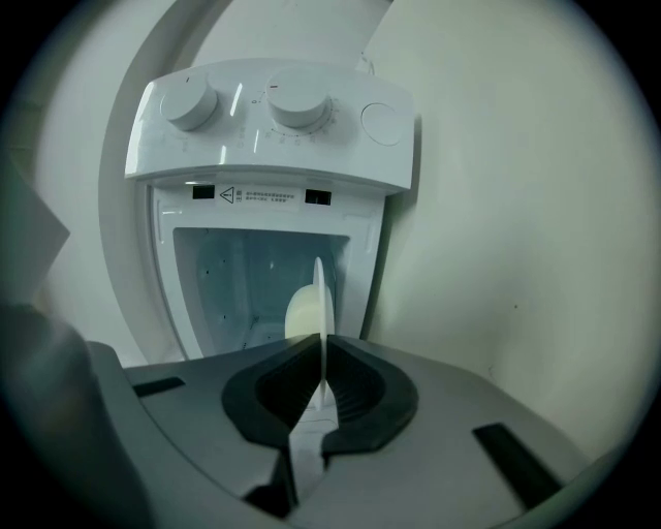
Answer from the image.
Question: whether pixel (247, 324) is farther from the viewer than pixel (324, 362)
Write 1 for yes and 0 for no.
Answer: 1

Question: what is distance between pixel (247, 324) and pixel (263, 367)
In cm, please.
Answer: 39.3

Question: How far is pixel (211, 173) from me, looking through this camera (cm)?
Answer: 9.0

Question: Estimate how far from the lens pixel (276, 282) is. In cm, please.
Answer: 42.2

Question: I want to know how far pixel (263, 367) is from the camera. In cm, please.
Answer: 6.2

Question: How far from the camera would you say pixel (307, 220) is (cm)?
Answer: 13.5

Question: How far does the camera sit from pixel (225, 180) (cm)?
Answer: 10.7

